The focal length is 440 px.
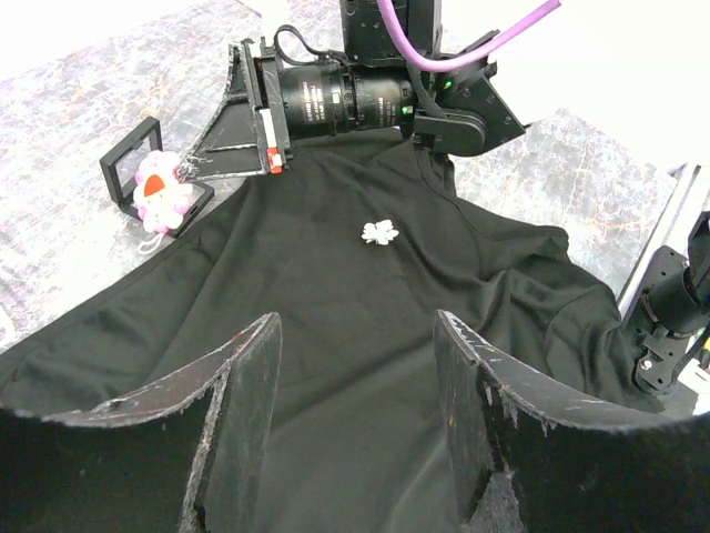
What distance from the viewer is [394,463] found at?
0.37 meters

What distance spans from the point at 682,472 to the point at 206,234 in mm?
448

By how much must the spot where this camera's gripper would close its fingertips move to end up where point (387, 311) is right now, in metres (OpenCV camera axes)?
(0.028, 0.025, 0.291)

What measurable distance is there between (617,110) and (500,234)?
0.35 meters

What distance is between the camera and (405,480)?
14.34 inches

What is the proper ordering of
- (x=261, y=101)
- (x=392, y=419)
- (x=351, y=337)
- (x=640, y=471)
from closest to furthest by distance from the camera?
(x=640, y=471)
(x=261, y=101)
(x=392, y=419)
(x=351, y=337)

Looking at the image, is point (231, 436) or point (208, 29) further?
point (208, 29)

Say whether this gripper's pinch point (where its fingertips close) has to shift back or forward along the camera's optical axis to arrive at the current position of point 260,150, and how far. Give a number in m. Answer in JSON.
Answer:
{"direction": "forward", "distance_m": 0.196}

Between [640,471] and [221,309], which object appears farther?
[221,309]

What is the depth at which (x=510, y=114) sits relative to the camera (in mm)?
311

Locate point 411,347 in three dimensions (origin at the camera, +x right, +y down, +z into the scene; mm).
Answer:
(49, 77, 425)

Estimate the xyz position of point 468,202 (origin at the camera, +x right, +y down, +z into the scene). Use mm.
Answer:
(129, -79, 522)

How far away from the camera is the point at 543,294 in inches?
18.59

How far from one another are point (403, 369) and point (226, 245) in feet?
0.70

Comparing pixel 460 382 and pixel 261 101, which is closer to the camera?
pixel 460 382

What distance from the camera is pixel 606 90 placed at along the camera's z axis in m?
0.66

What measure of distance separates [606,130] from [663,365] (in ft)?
1.27

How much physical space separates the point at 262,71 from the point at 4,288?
0.30 metres

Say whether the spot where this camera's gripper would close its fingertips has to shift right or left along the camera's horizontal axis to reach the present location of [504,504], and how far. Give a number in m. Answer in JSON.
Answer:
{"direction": "right", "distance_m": 0.028}

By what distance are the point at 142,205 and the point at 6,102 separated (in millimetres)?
257

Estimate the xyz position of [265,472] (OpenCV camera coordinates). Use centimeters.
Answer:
(-7.7, 16.4, 34.7)

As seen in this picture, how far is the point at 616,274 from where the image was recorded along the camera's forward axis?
524mm

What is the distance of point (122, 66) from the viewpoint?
1.766ft

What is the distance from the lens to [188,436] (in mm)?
71

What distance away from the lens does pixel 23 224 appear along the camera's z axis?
0.41 m

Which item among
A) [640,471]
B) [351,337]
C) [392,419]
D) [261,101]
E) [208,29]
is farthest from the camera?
[208,29]

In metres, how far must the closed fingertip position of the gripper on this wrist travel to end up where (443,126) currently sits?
0.22
